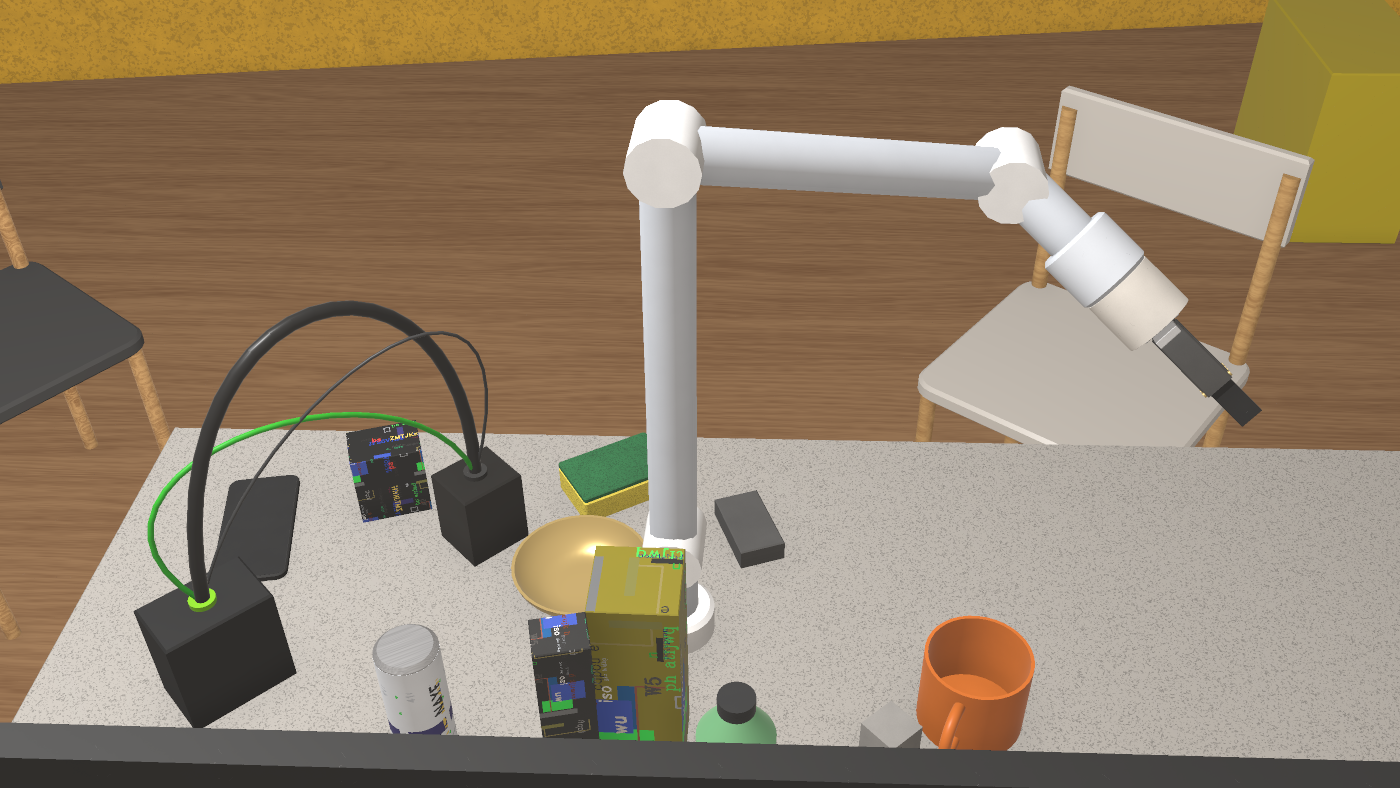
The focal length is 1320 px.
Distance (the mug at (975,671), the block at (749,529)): 262 millimeters
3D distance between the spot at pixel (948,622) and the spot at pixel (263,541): 683 millimeters
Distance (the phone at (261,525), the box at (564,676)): 519 millimeters
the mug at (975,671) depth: 1189 millimeters
